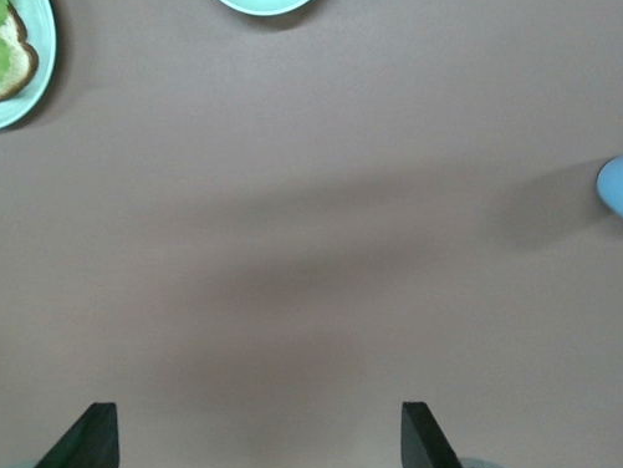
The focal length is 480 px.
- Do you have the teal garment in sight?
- No
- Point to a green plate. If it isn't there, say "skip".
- (41, 31)
